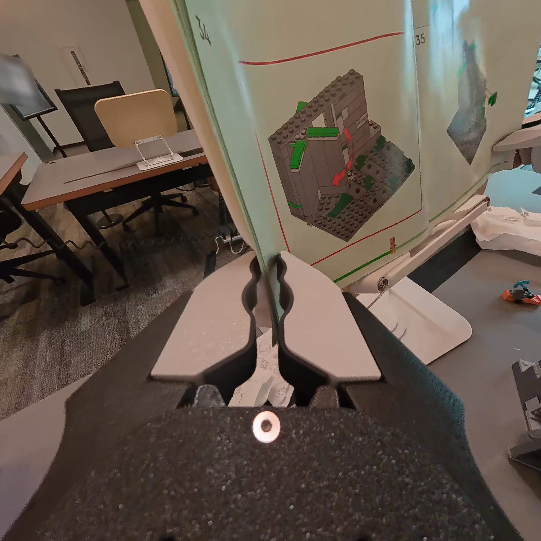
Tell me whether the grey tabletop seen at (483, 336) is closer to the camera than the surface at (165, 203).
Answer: yes
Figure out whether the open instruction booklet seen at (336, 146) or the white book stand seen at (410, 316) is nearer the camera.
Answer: open instruction booklet
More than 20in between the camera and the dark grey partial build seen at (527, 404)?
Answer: no
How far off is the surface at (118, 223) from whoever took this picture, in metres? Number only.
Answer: 2.187
